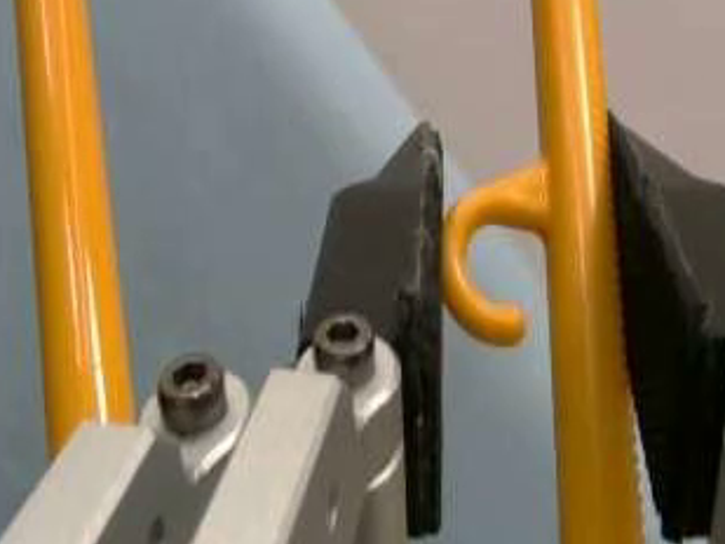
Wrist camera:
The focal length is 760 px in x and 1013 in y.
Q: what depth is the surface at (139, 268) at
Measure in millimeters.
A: The distance from the camera to the surface at (139, 268) is 494 millimeters.
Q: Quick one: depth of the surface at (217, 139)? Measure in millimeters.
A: Along the camera's viewing axis, the surface at (217, 139) is 482 millimeters out.
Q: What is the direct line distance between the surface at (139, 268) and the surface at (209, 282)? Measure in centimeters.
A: distance from the surface at (139, 268) to the surface at (209, 282) is roughly 4.7 centimeters
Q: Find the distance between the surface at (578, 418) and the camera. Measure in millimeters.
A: In this image, the depth of the surface at (578, 418) is roughly 117 millimeters.
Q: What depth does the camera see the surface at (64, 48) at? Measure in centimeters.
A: The camera sees the surface at (64, 48) at a depth of 13.0 centimeters.
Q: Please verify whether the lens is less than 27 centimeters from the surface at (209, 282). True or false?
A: false
